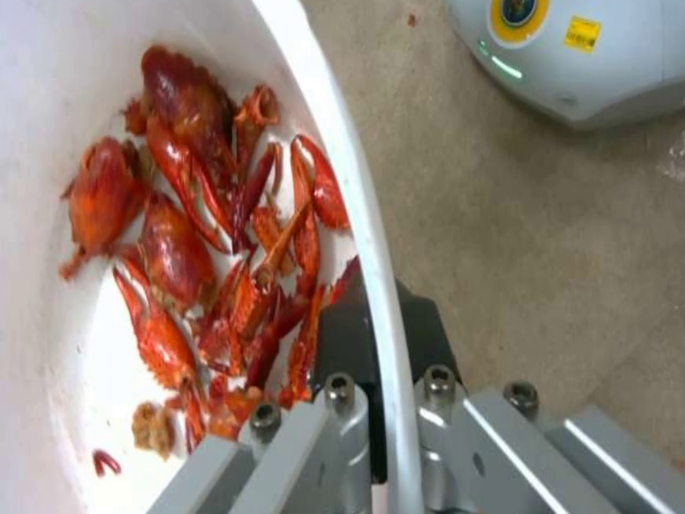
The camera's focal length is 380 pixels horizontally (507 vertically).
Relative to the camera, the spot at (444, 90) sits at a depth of 93.3 centimetres.
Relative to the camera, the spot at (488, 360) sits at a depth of 86.9 centimetres.
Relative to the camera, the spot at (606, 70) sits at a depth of 56.8 centimetres.
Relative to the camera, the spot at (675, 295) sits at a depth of 70.9 centimetres.
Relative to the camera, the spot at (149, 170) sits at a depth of 18.5 centimetres.
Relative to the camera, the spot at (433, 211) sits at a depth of 94.1 centimetres.
